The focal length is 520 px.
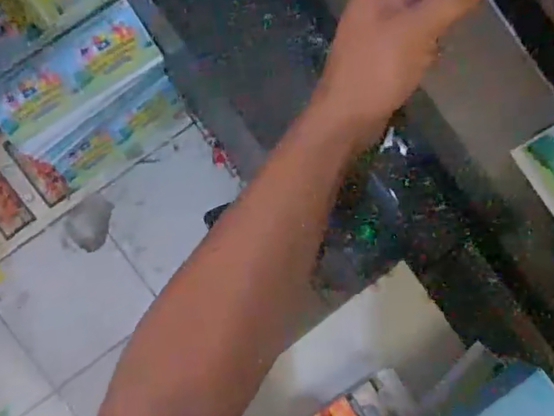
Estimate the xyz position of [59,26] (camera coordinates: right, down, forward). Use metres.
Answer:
(-0.379, -0.308, 0.939)

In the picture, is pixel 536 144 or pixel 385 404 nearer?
pixel 536 144

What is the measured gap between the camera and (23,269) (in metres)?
1.171

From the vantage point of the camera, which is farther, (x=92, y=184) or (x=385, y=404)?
(x=92, y=184)

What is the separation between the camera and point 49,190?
1.180 meters

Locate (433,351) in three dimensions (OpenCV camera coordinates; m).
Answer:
(0.158, 0.147, 0.508)

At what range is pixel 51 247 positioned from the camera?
1.163 m

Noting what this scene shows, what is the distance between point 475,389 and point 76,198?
0.993 m

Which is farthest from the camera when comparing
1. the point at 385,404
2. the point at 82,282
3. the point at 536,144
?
the point at 82,282

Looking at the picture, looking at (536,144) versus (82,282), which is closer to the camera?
(536,144)

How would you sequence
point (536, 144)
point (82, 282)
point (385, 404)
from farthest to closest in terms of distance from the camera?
point (82, 282), point (385, 404), point (536, 144)

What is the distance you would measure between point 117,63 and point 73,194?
370 millimetres

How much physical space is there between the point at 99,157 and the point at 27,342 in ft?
1.494

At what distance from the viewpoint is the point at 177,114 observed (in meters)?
1.184

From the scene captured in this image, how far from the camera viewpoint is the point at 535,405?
0.456 meters

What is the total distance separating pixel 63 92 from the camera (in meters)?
0.972

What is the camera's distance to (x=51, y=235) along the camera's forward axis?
1162mm

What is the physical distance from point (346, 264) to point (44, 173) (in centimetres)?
88.1

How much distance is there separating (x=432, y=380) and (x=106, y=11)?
0.824 meters

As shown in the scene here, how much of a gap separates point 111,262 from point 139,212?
0.436 ft

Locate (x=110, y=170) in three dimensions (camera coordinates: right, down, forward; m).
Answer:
(-0.385, -0.078, 1.206)

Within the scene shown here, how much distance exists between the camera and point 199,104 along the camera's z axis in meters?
1.177

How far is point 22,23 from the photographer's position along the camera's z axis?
36.73 inches
